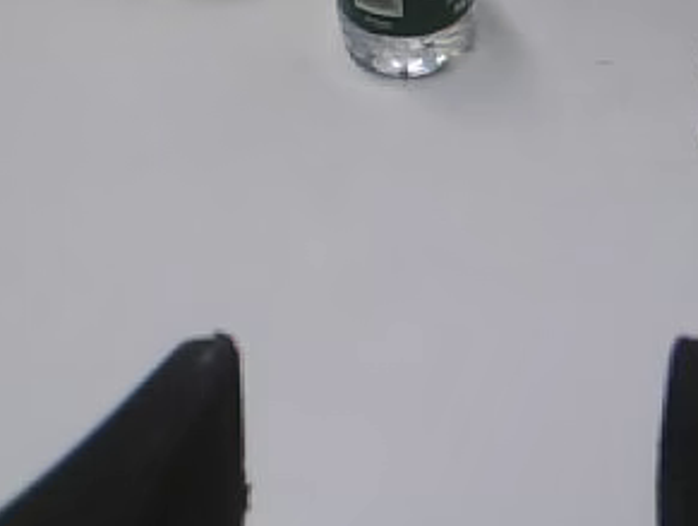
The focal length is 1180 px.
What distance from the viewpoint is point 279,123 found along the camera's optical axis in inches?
18.75

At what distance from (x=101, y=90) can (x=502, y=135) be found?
169mm

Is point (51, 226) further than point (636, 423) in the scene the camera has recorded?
Yes

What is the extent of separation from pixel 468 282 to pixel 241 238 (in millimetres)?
87

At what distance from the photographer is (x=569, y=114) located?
1.534 ft

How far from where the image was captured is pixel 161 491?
3.69 inches

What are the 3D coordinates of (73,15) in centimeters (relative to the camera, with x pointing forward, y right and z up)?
(52.5, -12.3, 11.0)

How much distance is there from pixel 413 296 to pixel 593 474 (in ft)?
0.288

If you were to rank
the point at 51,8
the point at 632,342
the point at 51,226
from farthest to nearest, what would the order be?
the point at 51,8
the point at 51,226
the point at 632,342

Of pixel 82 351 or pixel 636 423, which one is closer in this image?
pixel 636 423

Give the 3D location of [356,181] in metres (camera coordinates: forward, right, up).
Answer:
(0.455, 0.003, 0.031)

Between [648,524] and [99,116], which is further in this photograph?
[99,116]

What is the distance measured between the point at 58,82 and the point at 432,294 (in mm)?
191

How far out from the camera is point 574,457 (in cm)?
38.2

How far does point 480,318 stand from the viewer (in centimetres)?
41.4

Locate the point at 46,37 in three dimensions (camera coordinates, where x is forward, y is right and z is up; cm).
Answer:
(51.8, -13.2, 9.9)

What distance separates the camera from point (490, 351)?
1.333 feet

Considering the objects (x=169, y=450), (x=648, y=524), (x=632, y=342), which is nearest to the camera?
(x=169, y=450)

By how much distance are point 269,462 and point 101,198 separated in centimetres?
13.3

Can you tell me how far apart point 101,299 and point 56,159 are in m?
0.073

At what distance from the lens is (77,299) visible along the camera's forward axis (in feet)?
1.423

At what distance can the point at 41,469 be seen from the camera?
0.396 meters

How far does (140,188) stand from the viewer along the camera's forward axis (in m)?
0.462
